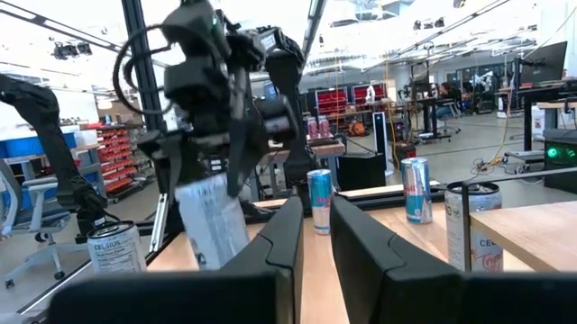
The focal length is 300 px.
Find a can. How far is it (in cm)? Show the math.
Location: (416, 165)
Endpoints: (413, 157), (420, 224)
Size in the image = √((420 − 413)² + (224 − 157)²) = 67 px
Real size ≈ 14.0 cm
Distance from the camera = focal length × real size / size in the image = 300 × 14.0 / 67 = 62.7 cm
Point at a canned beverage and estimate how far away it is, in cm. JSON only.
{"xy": [114, 247], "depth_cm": 34.7}
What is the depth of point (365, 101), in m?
4.92
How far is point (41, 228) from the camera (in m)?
2.78
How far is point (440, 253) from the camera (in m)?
0.49
